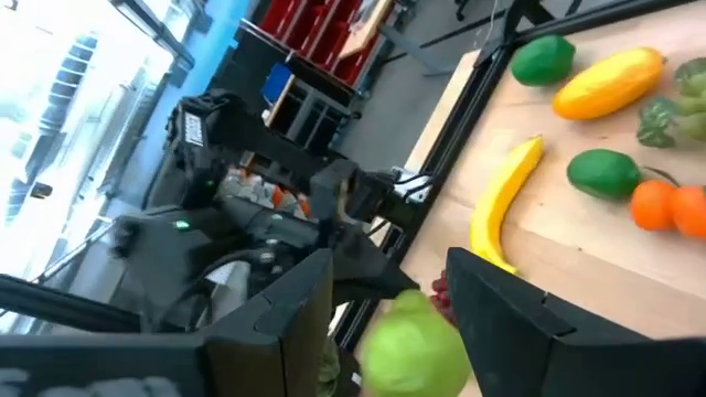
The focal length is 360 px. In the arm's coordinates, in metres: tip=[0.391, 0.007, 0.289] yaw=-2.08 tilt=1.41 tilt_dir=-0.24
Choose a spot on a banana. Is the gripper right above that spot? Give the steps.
Banana: at (521, 161)
Going straight down, the gripper lands: right of the picture
Offset right in the picture ≈ -0.037 m
Offset up in the picture ≈ 0.326 m
Picture right, in the arm's axes = (cos(yaw), sin(yaw)) = (cos(-2.08), sin(-2.08)) = (-0.487, -0.873)
Picture up, in the arm's axes = (-sin(yaw), cos(yaw)) = (0.873, -0.487)
Move = offset right × picture right + offset up × picture up = -0.037 × (-0.487, -0.873) + 0.326 × (0.873, -0.487) = (0.303, -0.126) m
Goal = tip + move = (0.391, 0.007) + (0.303, -0.126) = (0.694, -0.119) m
Length of the move = √(0.303² + (-0.126)²) = 0.328 m
Lined up (within 0.02 m)? 0.328 ≥ 0.02, so no
